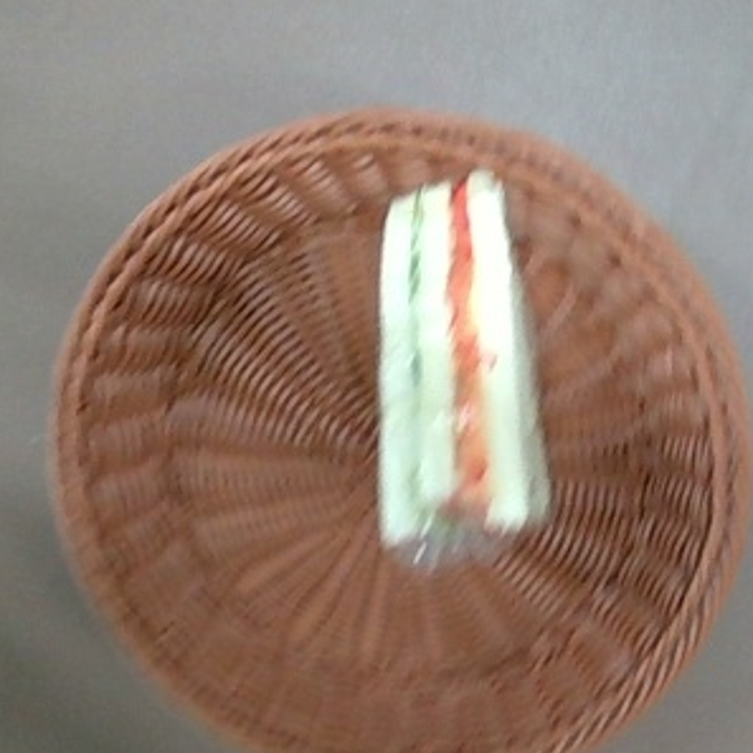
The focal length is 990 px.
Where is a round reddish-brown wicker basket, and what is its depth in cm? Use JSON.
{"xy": [191, 604], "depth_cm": 45.8}
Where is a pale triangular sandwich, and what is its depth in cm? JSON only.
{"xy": [452, 363], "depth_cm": 34.3}
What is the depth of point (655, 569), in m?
0.43
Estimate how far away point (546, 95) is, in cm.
41.1
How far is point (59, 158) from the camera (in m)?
0.44
